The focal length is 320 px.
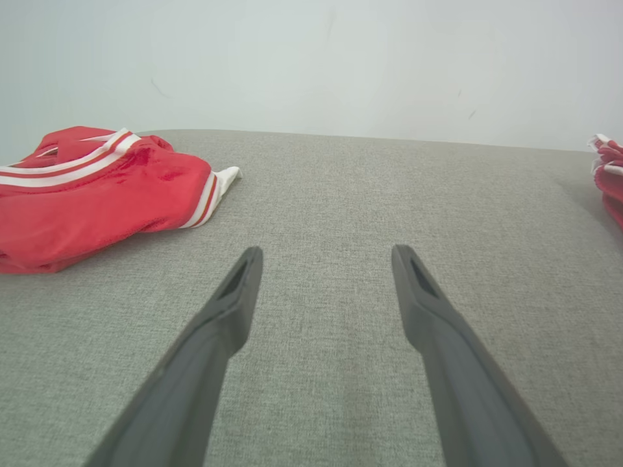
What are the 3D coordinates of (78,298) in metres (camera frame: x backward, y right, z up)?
(-0.206, -0.153, -0.042)

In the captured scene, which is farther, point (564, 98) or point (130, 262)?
point (564, 98)

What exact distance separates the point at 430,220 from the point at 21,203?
30.9cm

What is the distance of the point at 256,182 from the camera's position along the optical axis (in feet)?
1.029

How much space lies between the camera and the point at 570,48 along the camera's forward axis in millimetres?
502

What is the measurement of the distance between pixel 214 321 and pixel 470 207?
0.856 ft

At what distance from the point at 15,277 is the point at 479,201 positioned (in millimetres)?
376

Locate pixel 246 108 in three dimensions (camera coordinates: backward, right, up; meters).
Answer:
(-0.612, -0.123, 0.237)

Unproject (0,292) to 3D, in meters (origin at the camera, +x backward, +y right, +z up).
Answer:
(-0.211, -0.214, -0.041)

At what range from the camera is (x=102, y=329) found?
18.8cm

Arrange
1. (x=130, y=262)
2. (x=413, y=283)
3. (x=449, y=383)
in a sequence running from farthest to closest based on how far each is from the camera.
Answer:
(x=130, y=262) → (x=413, y=283) → (x=449, y=383)

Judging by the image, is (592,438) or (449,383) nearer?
(449,383)

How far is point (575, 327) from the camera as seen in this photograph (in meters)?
0.183

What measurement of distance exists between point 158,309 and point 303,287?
9.3cm

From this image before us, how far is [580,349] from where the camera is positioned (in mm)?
173

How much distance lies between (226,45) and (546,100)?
0.577m

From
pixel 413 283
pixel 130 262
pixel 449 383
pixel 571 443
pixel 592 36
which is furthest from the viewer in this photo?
pixel 592 36

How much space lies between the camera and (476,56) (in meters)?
0.526

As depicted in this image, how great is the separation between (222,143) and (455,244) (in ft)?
1.006

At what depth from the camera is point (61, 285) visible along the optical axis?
0.214 meters

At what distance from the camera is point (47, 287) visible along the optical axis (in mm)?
213

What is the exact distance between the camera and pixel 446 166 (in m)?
0.346

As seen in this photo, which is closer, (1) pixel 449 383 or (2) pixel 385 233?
(1) pixel 449 383
